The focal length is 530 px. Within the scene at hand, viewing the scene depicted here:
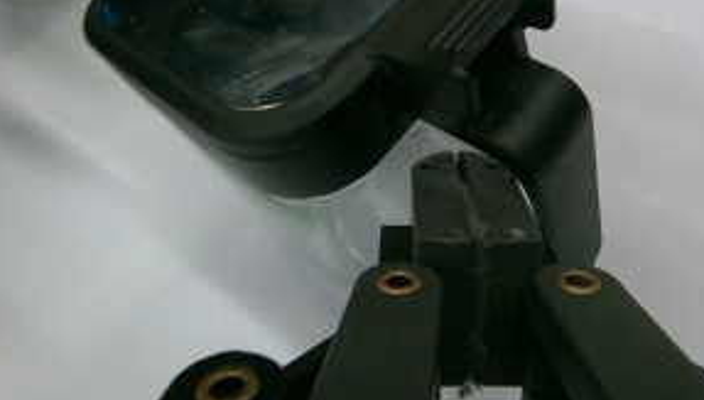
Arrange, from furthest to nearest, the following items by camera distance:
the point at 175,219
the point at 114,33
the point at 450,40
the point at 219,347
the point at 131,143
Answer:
the point at 131,143
the point at 175,219
the point at 219,347
the point at 114,33
the point at 450,40

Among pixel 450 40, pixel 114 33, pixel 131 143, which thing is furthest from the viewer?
pixel 131 143

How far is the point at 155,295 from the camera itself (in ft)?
0.605

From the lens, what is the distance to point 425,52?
9.3 cm

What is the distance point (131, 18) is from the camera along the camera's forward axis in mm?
124

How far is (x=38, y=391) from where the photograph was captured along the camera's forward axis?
18.0 centimetres

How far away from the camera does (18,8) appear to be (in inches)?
12.10

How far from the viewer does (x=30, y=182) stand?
9.10 inches

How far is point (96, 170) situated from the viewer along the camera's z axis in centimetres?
22.3

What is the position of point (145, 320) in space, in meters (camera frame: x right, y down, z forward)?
(-0.065, 0.038, 0.181)

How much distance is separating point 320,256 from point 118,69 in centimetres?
8.1

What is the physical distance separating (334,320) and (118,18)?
9.7 cm

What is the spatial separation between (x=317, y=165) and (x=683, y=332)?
0.334 ft

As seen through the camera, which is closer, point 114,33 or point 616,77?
point 114,33

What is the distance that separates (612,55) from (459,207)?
126 millimetres

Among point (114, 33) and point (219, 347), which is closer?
point (114, 33)

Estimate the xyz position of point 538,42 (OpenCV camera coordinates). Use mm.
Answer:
(69, -58, 188)

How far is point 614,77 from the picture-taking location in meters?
0.170

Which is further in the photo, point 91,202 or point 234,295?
point 91,202

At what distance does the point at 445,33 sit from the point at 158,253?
13.8 centimetres

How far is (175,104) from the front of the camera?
4.25 inches

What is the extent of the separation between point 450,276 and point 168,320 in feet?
0.412

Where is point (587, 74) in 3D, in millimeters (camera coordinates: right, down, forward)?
(82, -43, 174)
